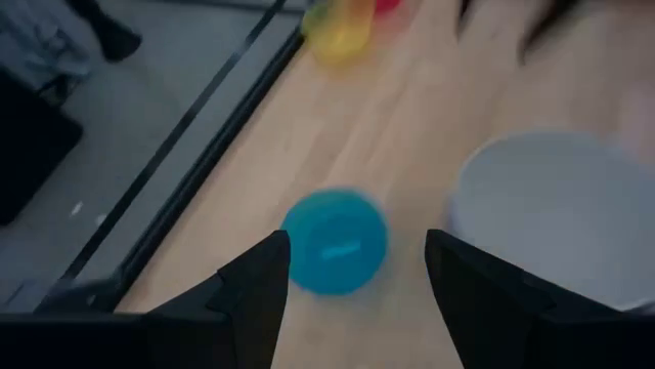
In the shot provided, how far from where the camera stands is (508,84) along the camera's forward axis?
1.497 feet

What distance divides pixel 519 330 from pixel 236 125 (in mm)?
495

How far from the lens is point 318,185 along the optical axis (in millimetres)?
442

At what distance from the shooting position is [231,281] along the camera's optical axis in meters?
0.07

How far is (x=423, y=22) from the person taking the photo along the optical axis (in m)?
0.56

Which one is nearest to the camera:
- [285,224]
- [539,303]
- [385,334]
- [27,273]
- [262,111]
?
[539,303]

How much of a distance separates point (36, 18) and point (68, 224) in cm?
166.0

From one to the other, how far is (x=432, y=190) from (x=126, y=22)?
105.77 inches

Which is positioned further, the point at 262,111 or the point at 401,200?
the point at 262,111

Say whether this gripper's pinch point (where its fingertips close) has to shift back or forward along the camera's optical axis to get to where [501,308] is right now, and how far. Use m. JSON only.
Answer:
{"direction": "back", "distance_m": 0.041}

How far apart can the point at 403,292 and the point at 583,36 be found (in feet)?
1.48

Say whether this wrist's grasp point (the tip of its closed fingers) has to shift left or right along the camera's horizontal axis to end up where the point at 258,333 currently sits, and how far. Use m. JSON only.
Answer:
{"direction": "left", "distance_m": 0.026}

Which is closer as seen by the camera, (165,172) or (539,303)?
(539,303)

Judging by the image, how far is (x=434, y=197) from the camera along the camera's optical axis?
0.40 metres

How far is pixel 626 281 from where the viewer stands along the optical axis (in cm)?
22.5

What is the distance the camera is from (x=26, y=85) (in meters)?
1.48

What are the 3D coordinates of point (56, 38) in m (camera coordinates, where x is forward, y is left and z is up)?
(2.154, 1.795, 0.978)

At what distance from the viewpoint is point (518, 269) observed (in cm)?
7.7

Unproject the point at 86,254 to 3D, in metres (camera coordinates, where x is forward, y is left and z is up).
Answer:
(1.364, 1.013, -0.279)

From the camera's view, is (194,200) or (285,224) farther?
(194,200)

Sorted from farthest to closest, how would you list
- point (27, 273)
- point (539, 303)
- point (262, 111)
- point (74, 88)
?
point (74, 88), point (27, 273), point (262, 111), point (539, 303)

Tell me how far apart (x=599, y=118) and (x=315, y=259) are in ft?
1.27

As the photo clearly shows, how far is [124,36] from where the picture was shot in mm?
2055

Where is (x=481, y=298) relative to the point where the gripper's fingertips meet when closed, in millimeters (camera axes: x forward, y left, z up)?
(-35, -24, -6)

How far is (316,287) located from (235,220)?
0.510 feet

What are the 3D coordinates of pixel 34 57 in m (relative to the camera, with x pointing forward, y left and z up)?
(2.129, 1.919, 0.840)

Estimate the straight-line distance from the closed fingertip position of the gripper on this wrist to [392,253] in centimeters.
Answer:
28.0
